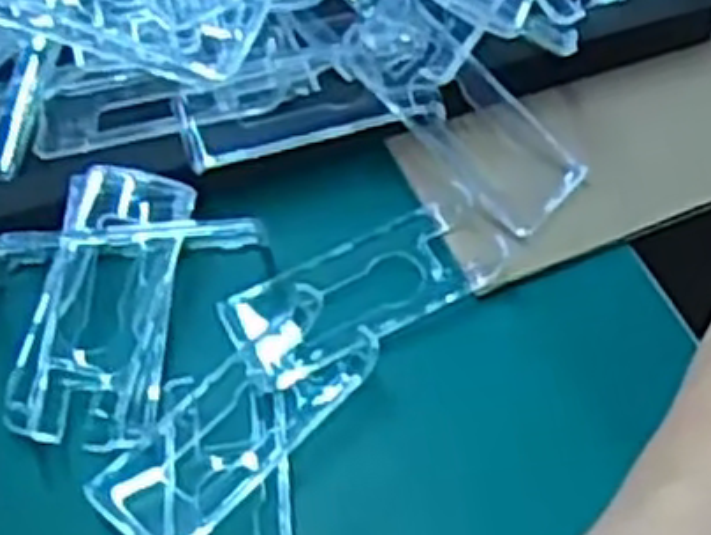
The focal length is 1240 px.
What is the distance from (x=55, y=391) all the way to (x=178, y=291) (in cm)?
6.6

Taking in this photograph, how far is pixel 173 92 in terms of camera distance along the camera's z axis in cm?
53.3

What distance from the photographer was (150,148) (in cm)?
52.4

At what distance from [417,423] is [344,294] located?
0.192 ft

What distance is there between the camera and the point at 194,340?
0.492m

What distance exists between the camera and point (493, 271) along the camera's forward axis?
1.602 feet

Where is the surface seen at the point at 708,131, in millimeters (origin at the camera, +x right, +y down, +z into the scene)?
(156, -60, 538)

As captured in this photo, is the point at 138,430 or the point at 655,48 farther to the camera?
the point at 655,48

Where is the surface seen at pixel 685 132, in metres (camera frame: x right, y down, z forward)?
(0.146, -0.059, 0.538)

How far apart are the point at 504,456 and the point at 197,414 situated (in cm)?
11.7

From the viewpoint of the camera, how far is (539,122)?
0.535 metres

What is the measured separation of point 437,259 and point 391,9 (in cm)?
11.3

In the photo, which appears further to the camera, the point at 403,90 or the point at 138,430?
the point at 403,90

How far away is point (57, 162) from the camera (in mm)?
523

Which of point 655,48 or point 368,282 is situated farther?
point 655,48

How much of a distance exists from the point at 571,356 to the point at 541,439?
0.037m

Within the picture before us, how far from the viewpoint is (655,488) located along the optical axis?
25.2 cm

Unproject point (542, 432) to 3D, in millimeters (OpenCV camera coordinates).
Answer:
(73, 64, 482)

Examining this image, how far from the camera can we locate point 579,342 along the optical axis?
0.496 metres

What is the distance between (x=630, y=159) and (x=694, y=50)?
7.3 cm

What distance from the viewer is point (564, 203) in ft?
1.686
